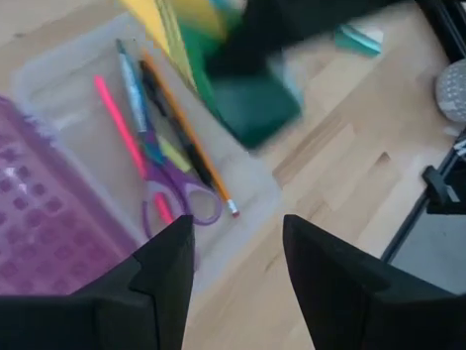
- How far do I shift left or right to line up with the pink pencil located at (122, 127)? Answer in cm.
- Relative to the jaws, the side-to-side position of the pink pencil located at (122, 127) is 8.7 cm left.
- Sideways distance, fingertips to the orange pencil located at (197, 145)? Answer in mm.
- The lateral move that lines the hand up with the orange pencil located at (197, 145) is 24 mm left.
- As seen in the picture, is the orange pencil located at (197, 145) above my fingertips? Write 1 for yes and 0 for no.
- 1.
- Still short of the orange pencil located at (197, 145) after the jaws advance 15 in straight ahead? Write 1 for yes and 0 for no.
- 0
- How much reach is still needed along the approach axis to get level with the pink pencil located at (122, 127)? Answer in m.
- The gripper's remaining advance to be level with the pink pencil located at (122, 127) is 0.175 m.
